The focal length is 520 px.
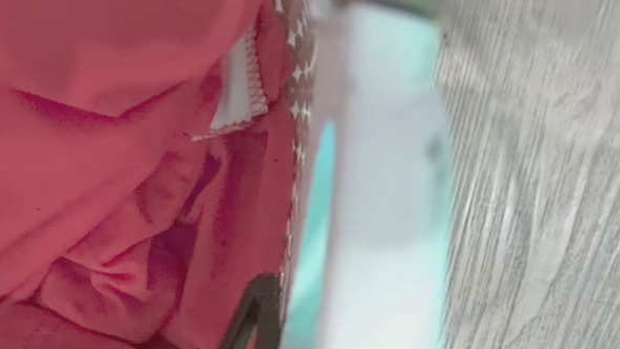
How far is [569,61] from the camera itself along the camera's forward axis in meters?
0.227

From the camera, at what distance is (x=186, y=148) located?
18.3cm

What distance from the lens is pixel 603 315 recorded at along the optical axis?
24.1 centimetres

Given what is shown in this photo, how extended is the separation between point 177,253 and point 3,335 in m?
0.067

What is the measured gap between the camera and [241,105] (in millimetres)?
169

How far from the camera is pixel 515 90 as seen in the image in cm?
23.1

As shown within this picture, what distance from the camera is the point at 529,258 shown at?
0.791 feet

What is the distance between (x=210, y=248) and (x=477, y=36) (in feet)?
0.471

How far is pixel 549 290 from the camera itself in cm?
24.2

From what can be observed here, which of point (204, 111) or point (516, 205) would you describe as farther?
point (516, 205)

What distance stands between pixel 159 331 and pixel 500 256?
155 millimetres

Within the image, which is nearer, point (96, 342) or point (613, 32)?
point (96, 342)

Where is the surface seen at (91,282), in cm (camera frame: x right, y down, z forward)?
(-8.0, 3.9, 18.6)

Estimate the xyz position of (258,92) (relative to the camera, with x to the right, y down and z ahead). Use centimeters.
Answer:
(-1.7, -2.6, 16.9)

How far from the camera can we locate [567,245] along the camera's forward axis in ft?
0.783

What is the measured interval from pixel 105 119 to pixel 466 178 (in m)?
0.158

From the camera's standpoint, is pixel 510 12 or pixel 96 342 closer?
pixel 96 342

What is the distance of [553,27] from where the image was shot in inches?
8.89

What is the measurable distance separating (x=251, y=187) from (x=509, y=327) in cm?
14.6

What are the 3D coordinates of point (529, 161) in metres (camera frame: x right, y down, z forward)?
(0.098, -0.005, 0.235)
